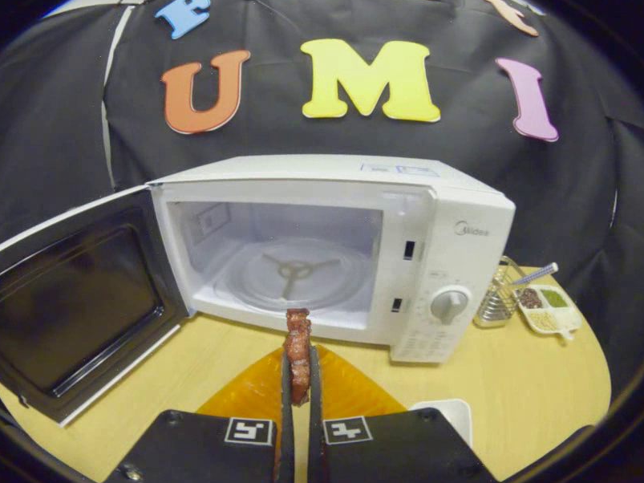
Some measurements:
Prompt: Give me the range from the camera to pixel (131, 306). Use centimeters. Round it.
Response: Around 27 centimeters.

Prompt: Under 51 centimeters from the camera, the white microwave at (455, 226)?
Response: Yes.

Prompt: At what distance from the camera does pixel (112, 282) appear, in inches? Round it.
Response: Around 9 inches.

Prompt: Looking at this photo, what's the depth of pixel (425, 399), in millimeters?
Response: Around 248 millimeters.

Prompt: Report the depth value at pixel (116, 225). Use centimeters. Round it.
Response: Around 23 centimeters.

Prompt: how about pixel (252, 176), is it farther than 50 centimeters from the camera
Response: No.

